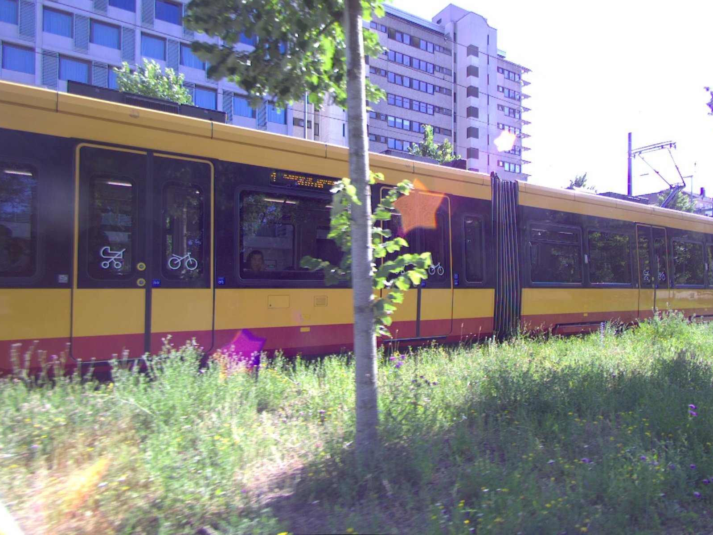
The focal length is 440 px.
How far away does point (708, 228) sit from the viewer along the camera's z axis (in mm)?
13482

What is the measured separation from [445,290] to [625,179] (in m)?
23.4

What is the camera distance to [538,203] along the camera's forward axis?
30.2 feet

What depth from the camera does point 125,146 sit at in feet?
16.8

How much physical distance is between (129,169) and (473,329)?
6.10 metres

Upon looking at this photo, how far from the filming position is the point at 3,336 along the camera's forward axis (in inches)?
173

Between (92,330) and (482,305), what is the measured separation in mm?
6364

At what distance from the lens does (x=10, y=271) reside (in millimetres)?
4737

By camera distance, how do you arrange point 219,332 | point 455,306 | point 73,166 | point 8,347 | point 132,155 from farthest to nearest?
point 455,306
point 219,332
point 132,155
point 73,166
point 8,347

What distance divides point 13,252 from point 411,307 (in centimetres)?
542

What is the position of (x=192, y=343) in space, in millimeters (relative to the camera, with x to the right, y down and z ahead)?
(-2008, 890, 5327)

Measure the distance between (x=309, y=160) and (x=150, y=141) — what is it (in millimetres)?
2121

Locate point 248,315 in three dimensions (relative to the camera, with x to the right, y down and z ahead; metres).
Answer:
(-1.44, 0.61, 5.82)

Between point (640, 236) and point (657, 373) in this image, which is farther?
point (640, 236)

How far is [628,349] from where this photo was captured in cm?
756

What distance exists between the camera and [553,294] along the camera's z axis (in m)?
9.23

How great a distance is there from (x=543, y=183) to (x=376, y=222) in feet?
24.5

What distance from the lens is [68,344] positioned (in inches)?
186

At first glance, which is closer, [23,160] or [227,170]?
[23,160]

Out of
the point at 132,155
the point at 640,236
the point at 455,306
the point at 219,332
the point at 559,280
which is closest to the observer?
the point at 132,155

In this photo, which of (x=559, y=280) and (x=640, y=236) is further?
(x=640, y=236)

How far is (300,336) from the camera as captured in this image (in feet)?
20.5

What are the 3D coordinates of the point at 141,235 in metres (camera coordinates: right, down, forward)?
(-2.52, -0.36, 5.09)
